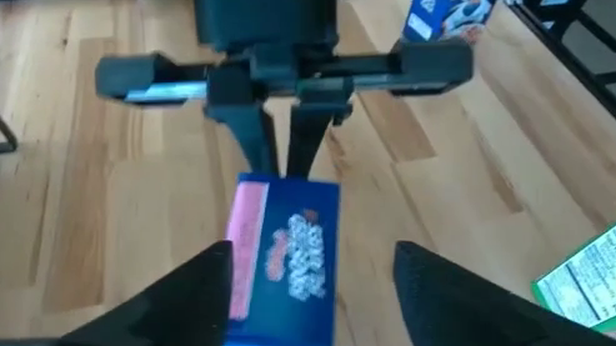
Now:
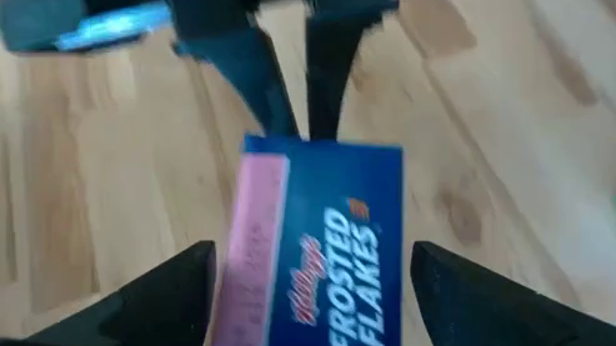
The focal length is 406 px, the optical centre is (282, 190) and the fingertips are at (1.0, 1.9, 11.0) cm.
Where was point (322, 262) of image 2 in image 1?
[286, 245]
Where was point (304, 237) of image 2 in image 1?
[276, 230]
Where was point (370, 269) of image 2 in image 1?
[316, 249]
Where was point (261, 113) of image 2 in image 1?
[254, 160]
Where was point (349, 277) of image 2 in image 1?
[302, 254]
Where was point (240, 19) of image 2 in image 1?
[250, 99]
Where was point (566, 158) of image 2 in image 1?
[495, 248]
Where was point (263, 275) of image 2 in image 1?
[249, 252]
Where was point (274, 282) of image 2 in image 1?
[256, 257]
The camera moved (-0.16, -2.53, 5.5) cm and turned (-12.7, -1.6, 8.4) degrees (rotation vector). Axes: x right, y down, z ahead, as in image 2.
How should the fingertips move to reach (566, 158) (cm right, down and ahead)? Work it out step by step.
Same point in image 1: (495, 248)
Lens distortion: small
With the camera's turn undone = (495, 248) rotated by (12.7, 1.6, -8.4) degrees = (510, 125)
Shift in x = 510 - 566 = -56 px
Pixels from centre = 510 - 282 = 228 px
Depth = (focal length * move right - pixels from centre * move ahead) / shift = (406 * (-0.16) - 228 * 5.5) / (-56) = (-64.96 - 1254) / (-56) = -1318.96 / (-56) = 23.6 cm
Right of the camera: about 16.7 cm
Down from the camera: about -1.9 cm
Offset = (right, down, depth) - fingertips = (16.7, -1.9, 23.6) - (1.0, 1.9, 11.0) = (15.7, -3.8, 12.6) cm
Is that point where the fingertips would close? no
